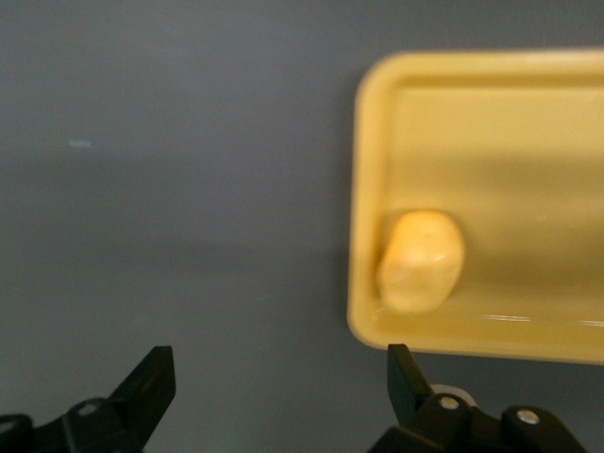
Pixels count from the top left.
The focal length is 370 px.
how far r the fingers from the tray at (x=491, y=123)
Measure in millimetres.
260

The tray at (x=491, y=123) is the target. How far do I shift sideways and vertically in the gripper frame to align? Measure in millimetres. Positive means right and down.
[163, -138]

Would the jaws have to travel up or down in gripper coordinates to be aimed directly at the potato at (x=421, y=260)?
up

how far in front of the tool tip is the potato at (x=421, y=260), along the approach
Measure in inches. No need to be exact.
5

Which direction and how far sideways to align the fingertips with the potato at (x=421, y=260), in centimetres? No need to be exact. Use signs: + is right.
11

